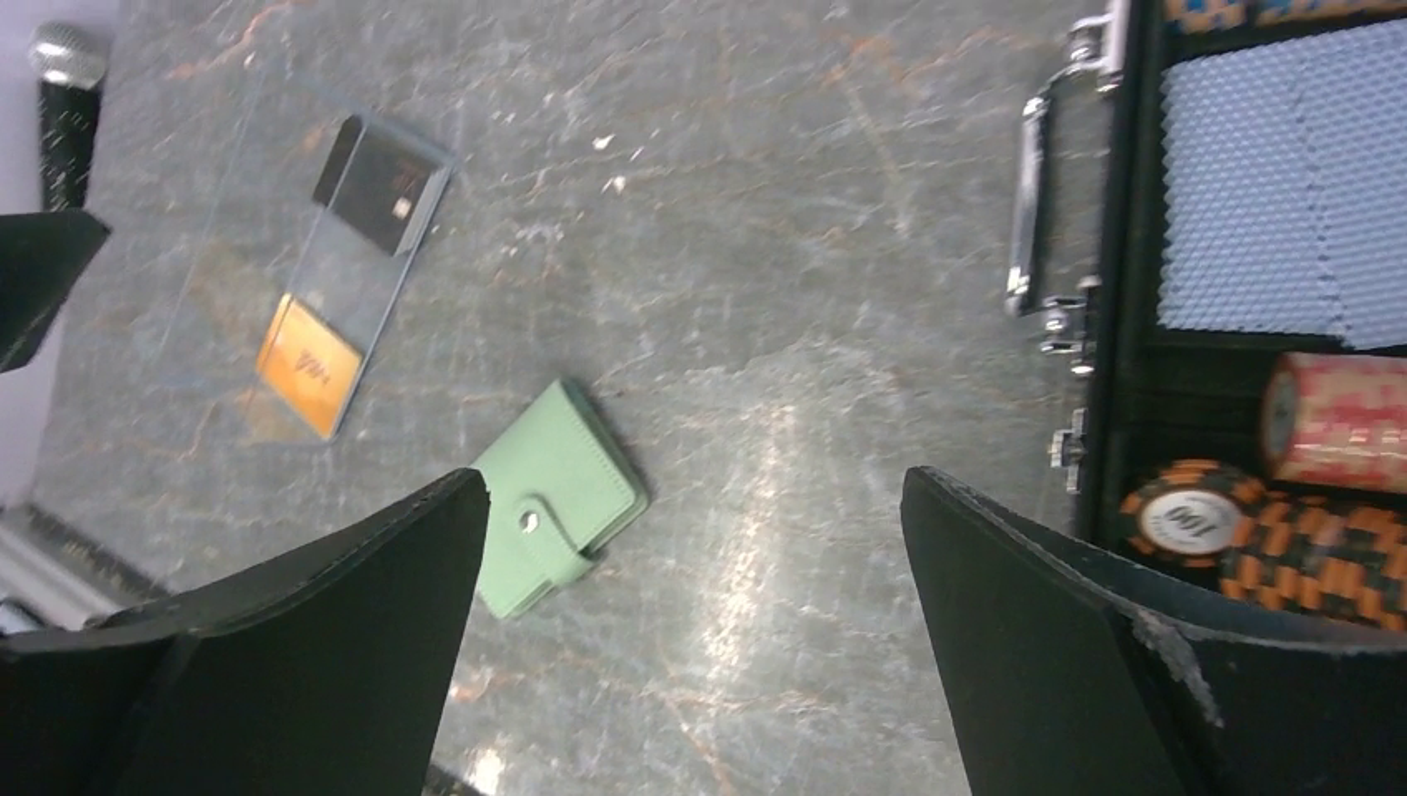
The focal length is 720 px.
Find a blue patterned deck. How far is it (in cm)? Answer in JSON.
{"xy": [1278, 181], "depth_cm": 21.9}
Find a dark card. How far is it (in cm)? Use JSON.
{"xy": [387, 178], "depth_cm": 43.3}
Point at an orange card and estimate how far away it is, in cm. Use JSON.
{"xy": [312, 362], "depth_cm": 45.7}
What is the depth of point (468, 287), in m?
0.401
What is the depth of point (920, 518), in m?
0.141
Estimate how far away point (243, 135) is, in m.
0.499
